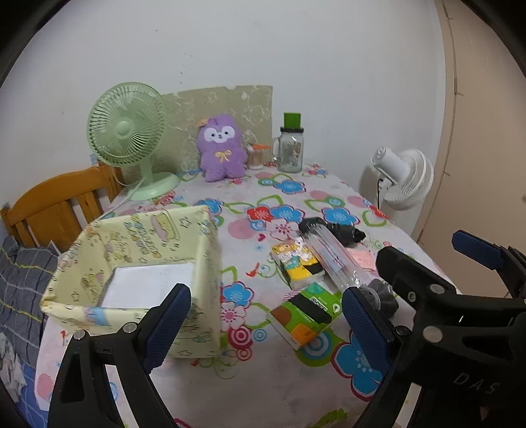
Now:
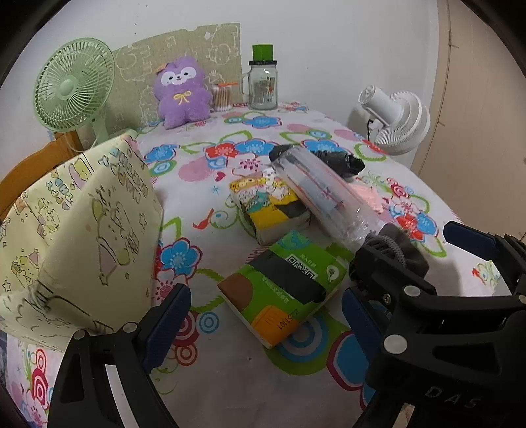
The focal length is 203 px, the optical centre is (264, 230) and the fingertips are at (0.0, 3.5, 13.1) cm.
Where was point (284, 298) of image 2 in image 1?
[308, 320]
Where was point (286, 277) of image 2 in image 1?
[309, 309]
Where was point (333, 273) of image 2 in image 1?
[336, 308]
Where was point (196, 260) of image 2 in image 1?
[250, 297]
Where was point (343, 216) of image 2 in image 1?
[345, 274]
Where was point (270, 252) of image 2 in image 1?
[300, 294]
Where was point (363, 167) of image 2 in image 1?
[364, 236]
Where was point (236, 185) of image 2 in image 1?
[277, 249]
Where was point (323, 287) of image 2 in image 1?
[330, 315]
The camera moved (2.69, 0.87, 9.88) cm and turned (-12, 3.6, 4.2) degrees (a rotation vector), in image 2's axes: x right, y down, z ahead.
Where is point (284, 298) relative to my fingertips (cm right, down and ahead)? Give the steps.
In image 1: (308, 320)
Lens distortion: too large to triangulate
Depth by eye ≈ 11.5 cm
Right of the camera ≈ 1.1 cm
Down from the camera ≈ 4.0 cm
From the fingertips = (right, down, depth) - fingertips = (1.1, 4.0, 11.5) - (0.0, 3.5, 13.1) = (1.1, 0.5, -1.6) cm
Between the fingers? yes
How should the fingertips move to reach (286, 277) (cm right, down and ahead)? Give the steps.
In image 1: (309, 309)
Lens distortion: too large to triangulate
Depth by eye ≈ 12.4 cm
Right of the camera = (x - centre x) × depth / focal length = (286 - 264) × 12.4 / 203 = 1.3 cm
Down from the camera = (y - centre y) × depth / focal length = (277 - 230) × 12.4 / 203 = 2.9 cm
From the fingertips = (right, down, depth) - fingertips = (1.3, 2.9, 12.4) - (0.0, 3.5, 13.1) = (1.3, -0.6, -0.7) cm
Between the fingers? yes
